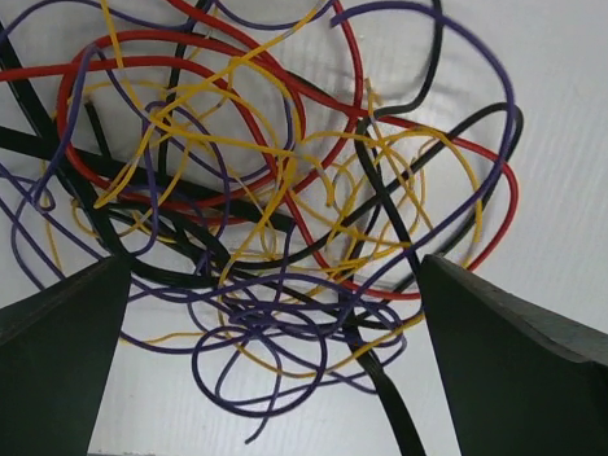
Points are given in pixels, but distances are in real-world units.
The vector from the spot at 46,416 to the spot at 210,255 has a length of 109 millimeters.
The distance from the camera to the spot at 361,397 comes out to 256 millimeters.
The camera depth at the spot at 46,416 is 97 millimeters.
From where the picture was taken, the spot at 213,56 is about 190 millimeters away.
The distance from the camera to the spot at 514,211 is 228 millimeters.
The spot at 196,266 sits 209 millimeters from the camera.
